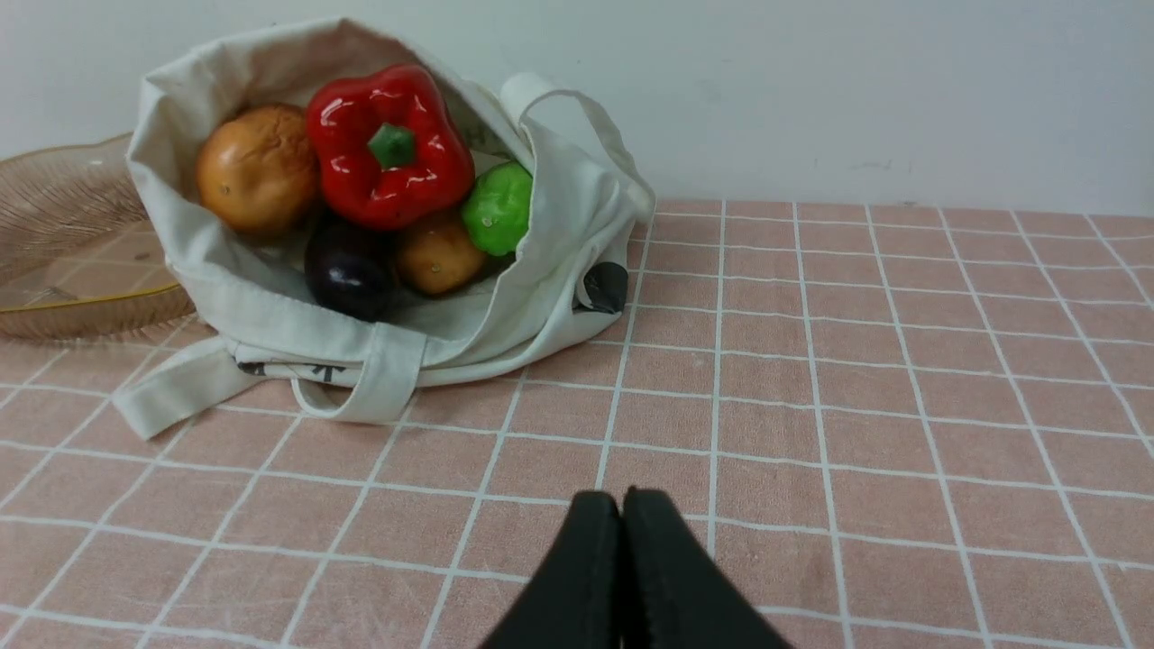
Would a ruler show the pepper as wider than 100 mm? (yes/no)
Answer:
no
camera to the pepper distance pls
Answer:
400 mm
